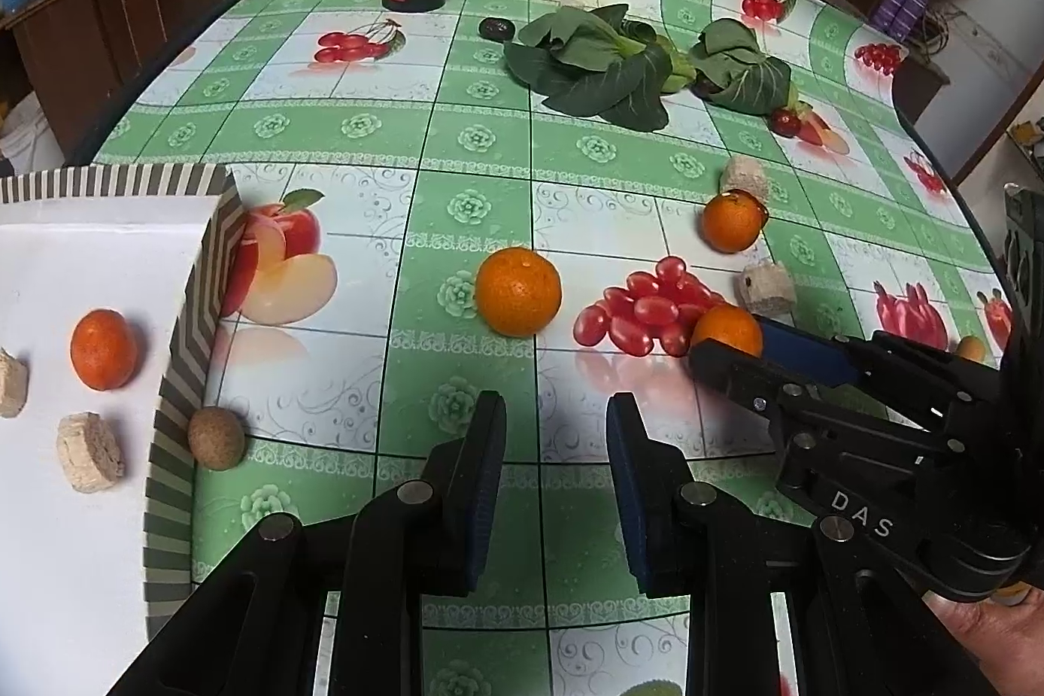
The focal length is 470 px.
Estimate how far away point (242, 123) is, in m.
0.222
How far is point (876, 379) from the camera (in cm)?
15.8
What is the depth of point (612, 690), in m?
0.117
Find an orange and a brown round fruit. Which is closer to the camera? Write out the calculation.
Orange: at (517, 286), depth ≈ 16.7 cm
Brown round fruit: at (216, 436), depth ≈ 12.2 cm
Compare the depths: 12.2 < 16.7
Closer: brown round fruit
